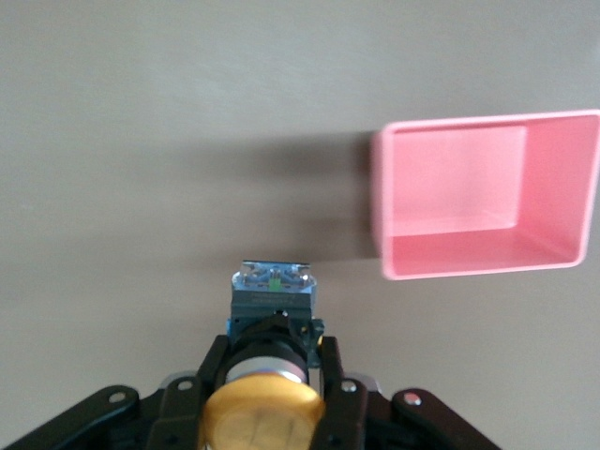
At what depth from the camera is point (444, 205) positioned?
1.042ft

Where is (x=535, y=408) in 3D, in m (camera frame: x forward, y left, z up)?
(0.385, -0.250, -0.195)

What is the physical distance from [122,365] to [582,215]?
1.357 feet

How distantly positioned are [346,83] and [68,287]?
303 millimetres

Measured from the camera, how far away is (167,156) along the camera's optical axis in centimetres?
29.9

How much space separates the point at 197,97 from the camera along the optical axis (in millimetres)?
287

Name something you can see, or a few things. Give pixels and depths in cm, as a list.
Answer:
- yellow button (263, 410): 10.1 cm

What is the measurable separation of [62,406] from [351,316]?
0.306 m

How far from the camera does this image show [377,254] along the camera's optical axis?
1.082 feet

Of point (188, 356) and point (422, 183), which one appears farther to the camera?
point (188, 356)

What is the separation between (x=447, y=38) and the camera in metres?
0.281

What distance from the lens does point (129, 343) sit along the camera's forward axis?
13.66 inches

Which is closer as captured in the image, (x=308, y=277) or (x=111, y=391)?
(x=111, y=391)

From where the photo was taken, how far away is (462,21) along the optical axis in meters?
0.278

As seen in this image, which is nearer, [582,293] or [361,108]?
[361,108]

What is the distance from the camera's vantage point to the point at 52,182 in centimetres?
30.2

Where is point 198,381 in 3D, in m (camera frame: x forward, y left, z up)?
(0.120, 0.035, -0.051)

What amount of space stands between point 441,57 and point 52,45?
300 millimetres
